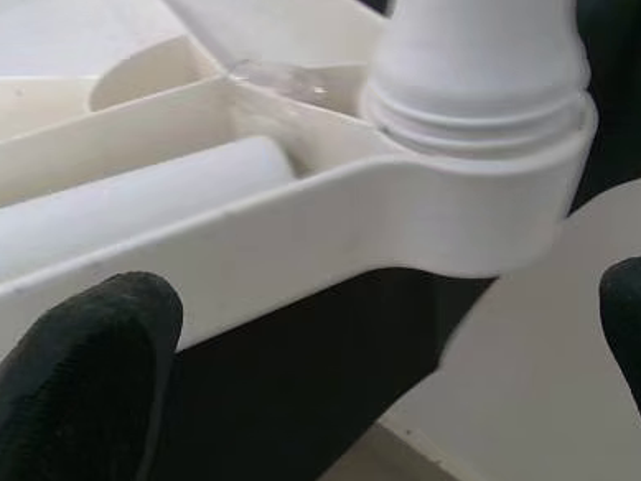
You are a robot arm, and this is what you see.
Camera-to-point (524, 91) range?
roughly 19 cm
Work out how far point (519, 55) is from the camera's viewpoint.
roughly 18 cm
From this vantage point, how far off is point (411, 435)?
roughly 83 cm
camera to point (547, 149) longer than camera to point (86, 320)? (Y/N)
Y
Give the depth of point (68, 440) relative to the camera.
roughly 7 cm
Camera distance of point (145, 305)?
roughly 9 cm
